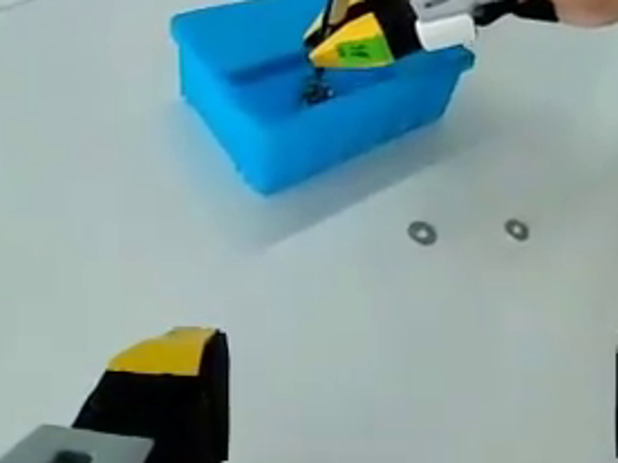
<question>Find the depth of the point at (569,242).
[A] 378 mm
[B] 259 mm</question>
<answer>[B] 259 mm</answer>
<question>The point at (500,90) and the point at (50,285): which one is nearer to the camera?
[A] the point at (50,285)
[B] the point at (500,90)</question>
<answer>[A] the point at (50,285)</answer>
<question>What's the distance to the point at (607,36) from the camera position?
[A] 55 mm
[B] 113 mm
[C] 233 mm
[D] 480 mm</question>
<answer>[D] 480 mm</answer>
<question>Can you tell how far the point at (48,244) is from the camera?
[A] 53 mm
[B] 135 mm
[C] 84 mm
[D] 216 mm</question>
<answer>[D] 216 mm</answer>
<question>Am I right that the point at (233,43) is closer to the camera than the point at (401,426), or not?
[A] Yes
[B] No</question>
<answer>[B] No</answer>
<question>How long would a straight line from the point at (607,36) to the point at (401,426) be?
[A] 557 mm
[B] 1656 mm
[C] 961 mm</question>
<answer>[A] 557 mm</answer>
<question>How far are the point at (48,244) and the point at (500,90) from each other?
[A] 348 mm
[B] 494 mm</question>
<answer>[A] 348 mm</answer>
